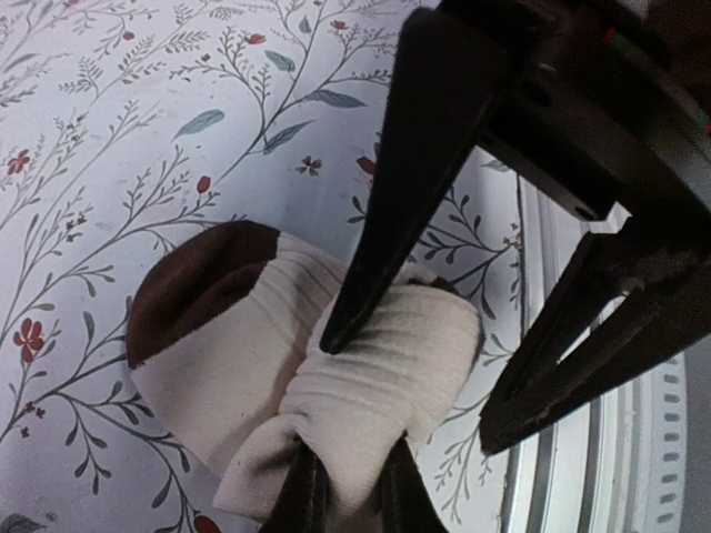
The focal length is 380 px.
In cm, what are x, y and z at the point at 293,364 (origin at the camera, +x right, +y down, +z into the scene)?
(-1.6, 2.9, 10.3)

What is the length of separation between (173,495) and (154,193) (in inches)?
4.35

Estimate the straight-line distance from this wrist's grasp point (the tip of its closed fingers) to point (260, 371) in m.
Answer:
0.034

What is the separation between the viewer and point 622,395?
0.141 metres

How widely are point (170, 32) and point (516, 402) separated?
0.245 m

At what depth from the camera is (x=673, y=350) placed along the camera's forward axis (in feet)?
0.200

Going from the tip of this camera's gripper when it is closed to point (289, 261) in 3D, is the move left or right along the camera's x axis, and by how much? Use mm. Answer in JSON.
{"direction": "left", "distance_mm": 19}

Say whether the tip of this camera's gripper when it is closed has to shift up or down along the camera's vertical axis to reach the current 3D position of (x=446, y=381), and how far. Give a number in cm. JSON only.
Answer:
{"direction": "up", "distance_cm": 2.1}

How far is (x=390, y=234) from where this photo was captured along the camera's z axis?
0.245 ft

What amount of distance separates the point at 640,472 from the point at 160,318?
0.214 m

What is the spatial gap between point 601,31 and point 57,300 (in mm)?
174

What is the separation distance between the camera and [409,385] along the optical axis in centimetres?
8.7

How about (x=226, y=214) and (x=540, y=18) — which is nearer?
(x=540, y=18)

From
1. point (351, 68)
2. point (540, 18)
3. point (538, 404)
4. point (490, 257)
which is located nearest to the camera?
point (540, 18)

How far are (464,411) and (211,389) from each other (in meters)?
0.087

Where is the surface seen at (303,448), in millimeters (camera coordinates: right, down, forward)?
(-11, 43, 80)

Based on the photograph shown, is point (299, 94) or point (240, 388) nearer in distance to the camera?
point (240, 388)

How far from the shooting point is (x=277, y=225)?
14.1 centimetres

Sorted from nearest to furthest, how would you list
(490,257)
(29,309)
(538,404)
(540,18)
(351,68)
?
(540,18) < (538,404) < (29,309) < (490,257) < (351,68)

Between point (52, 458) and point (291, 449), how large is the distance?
8.8 cm

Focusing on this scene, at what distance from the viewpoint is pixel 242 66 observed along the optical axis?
0.571ft

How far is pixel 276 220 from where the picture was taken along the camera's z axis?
141mm

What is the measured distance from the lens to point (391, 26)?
219 millimetres

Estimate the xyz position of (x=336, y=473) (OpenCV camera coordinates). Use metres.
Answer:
(-0.003, 0.045, 0.072)

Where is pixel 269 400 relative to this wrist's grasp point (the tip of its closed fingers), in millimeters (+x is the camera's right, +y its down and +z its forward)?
(-24, -13, 6)

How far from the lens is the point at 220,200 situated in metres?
0.140

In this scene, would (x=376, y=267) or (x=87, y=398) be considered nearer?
(x=376, y=267)
